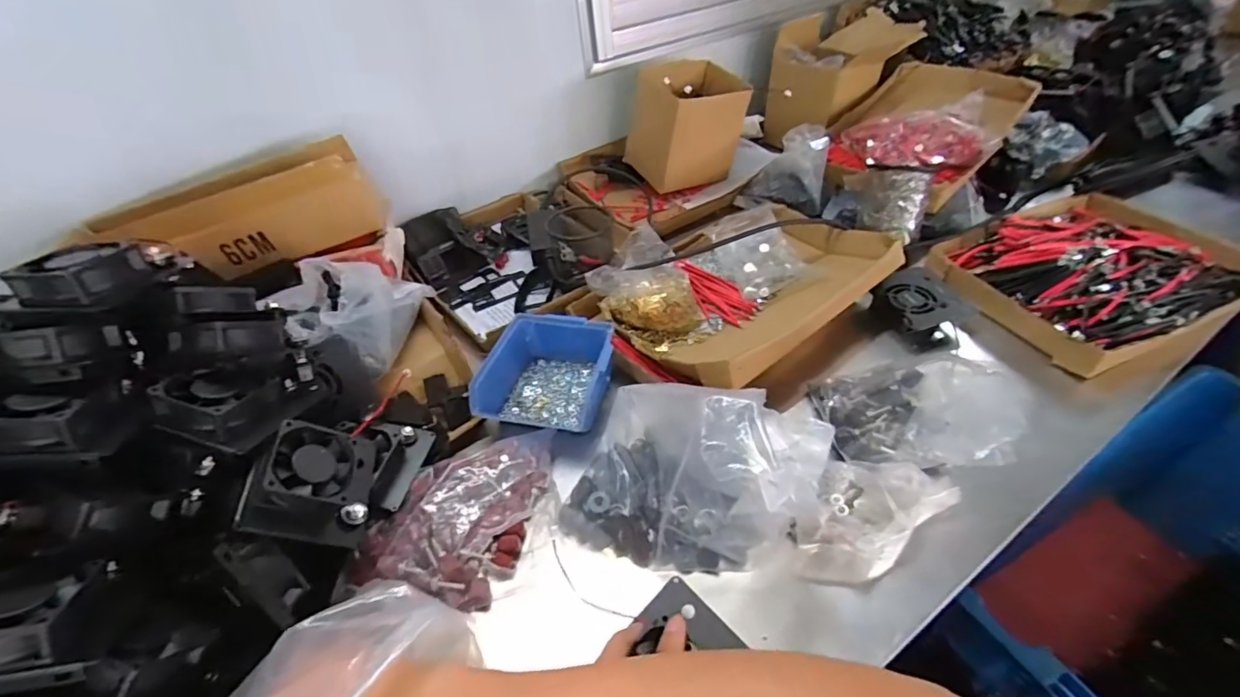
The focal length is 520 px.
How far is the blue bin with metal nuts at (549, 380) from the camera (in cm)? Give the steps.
Opposite edges: (471, 381), (609, 381)
Actual size ≈ 15.1 cm
Size in the image = 609 − 471 = 138 px
Distance = focal length × actual size ÷ size in the image = 520 × 15.1 ÷ 138 = 56.9 cm
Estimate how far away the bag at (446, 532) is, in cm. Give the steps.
Opposite edges: (346, 582), (550, 432)
Actual size ≈ 22.4 cm
Size in the image = √((550 − 346)² + (582 − 432)²) = 253 px
Distance = focal length × actual size ÷ size in the image = 520 × 22.4 ÷ 253 = 46.0 cm
